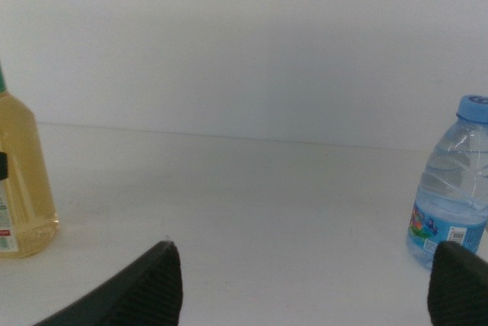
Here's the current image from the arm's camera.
[INFO] the bottle seen at (458, 184) horizontal side vs hand: Right
[INFO] the bottle seen at (458, 184) observed depth: 353 mm
